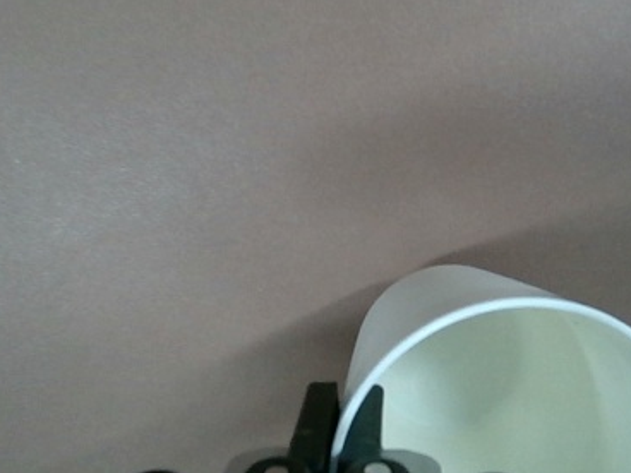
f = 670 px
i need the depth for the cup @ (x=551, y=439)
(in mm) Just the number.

196

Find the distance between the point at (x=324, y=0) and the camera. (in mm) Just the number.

219

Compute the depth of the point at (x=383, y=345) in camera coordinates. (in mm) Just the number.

148

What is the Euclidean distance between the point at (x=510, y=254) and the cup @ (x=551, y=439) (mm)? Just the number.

62

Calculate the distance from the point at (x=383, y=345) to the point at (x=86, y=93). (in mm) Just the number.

138

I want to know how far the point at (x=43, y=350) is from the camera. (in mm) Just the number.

234

